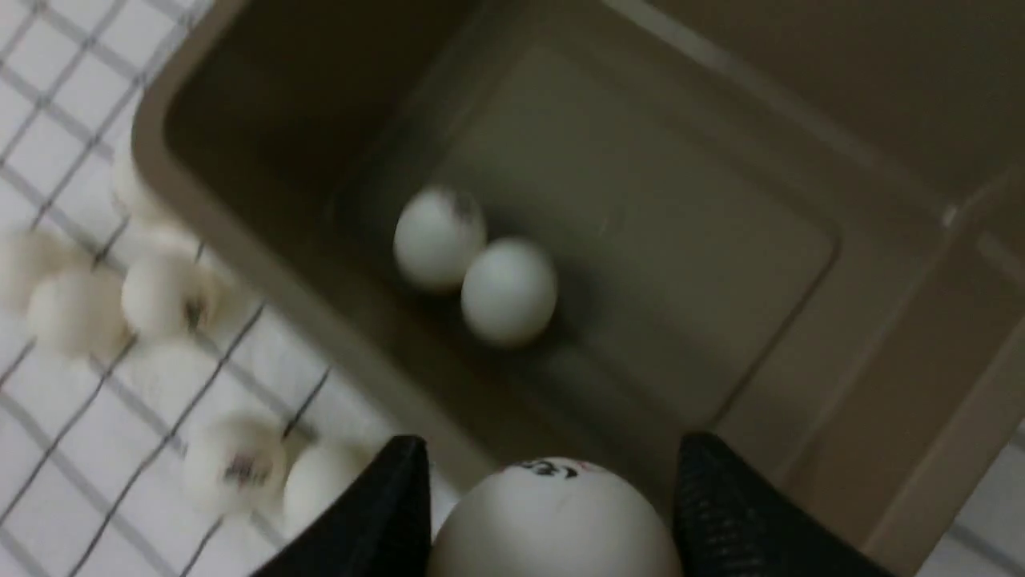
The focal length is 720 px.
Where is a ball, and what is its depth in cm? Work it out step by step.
Position in the image: (510, 283)
Edge pixels: (490, 343), (530, 242)
Apparent span = sqrt((530 - 490)^2 + (343 - 242)^2) = 109 px
Actual span: about 4.4 cm
Distance = focal length * actual span / apparent span = 720 * 4.4 / 109 = 29.1 cm
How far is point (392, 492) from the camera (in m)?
0.10
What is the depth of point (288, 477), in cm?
29.7
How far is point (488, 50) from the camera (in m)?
0.35
